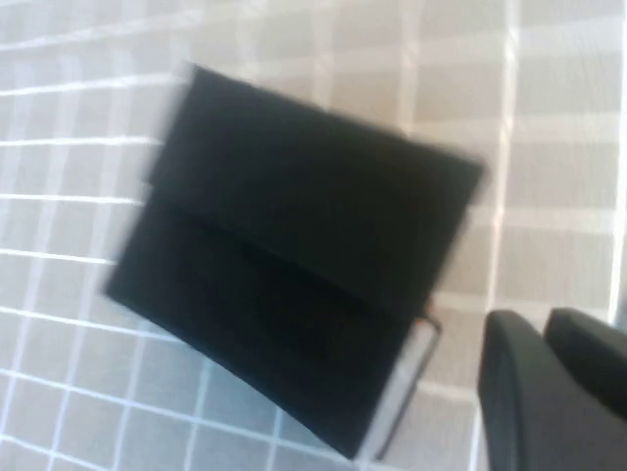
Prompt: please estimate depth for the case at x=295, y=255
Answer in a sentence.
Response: The case at x=295, y=255 sits 0.272 m from the camera.

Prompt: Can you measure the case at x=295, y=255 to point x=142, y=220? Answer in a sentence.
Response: From the case at x=295, y=255 to point x=142, y=220 it is 0.098 m.

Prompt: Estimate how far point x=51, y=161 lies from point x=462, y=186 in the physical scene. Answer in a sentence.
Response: Measured in 3D, the distance from point x=462, y=186 to point x=51, y=161 is 0.299 m.

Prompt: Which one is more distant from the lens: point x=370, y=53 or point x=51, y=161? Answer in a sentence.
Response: Between point x=51, y=161 and point x=370, y=53, the one that lies farther from the camera is point x=51, y=161.

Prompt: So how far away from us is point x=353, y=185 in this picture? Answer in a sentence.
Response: By my estimate, point x=353, y=185 is 0.264 m from the camera.

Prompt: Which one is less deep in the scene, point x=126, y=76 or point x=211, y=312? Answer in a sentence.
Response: Comparing how far point x=126, y=76 and point x=211, y=312 are from the camera, the nearer is point x=211, y=312.

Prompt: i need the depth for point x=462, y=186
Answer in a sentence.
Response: The z-distance from the camera to point x=462, y=186 is 0.242 m.

